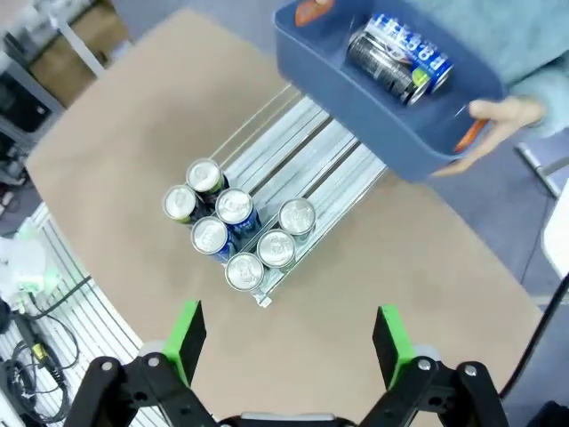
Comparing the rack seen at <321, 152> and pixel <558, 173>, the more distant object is pixel <558, 173>.
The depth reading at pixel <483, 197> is 152.7 centimetres.
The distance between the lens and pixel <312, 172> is 58.9 centimetres.
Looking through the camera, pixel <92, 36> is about 132.7 centimetres away.
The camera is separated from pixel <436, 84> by 37.7 centimetres.
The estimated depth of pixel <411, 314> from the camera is 53.9 centimetres.
